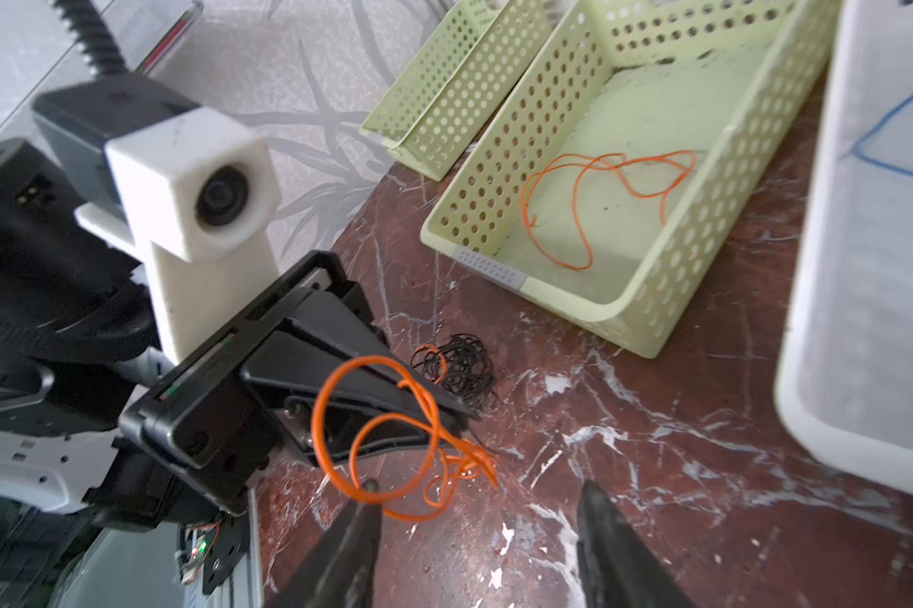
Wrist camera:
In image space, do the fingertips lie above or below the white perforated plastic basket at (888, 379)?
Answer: Below.
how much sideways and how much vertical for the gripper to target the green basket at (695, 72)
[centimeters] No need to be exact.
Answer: Right: 21 centimeters and up: 11 centimeters.
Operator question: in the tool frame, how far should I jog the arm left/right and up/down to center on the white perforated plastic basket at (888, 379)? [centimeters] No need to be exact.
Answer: Right: 19 centimeters and down: 2 centimeters.
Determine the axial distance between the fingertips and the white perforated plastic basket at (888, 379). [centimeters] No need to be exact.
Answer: About 7 centimeters.
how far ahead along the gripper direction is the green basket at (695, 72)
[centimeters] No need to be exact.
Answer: About 31 centimeters.
